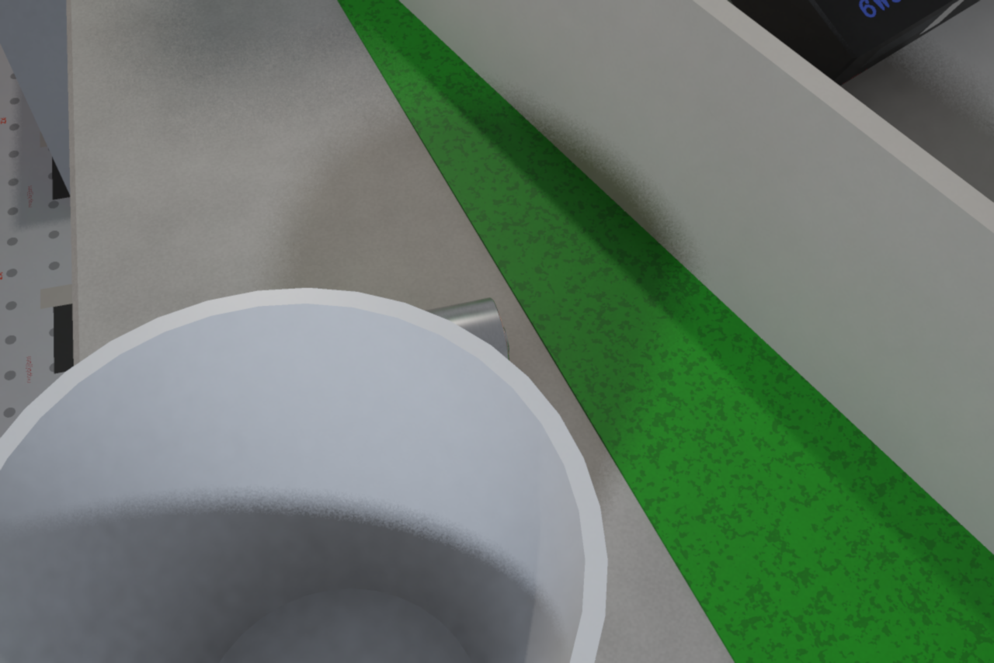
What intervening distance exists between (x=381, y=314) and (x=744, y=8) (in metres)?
0.187

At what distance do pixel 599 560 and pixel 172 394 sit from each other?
0.074 metres

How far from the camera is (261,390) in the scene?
18.9 centimetres

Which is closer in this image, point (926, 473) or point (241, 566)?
point (241, 566)

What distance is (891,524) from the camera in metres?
0.248

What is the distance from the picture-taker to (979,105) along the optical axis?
0.316 meters

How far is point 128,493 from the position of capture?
0.609ft

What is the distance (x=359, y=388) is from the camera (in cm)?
18.9

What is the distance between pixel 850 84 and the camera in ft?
1.052

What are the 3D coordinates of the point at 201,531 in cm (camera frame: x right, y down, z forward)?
(-5.3, 3.6, 20.5)

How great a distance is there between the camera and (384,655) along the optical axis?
22.8cm

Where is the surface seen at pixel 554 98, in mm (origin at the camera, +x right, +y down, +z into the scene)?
(15, -61, 298)

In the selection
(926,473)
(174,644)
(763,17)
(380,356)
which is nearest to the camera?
(380,356)

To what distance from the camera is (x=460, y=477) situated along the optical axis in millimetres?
193

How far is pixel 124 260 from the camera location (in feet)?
0.949

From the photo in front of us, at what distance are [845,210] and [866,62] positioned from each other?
10.2 cm

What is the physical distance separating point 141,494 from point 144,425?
0.014 metres

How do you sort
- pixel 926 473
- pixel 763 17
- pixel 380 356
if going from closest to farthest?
pixel 380 356 < pixel 926 473 < pixel 763 17

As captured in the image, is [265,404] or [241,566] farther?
[241,566]

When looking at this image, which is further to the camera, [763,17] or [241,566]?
[763,17]

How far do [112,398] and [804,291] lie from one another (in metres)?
0.150

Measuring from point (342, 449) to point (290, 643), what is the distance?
5.2 cm

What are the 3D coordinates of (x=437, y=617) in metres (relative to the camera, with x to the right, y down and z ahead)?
(-0.012, 0.058, 0.232)
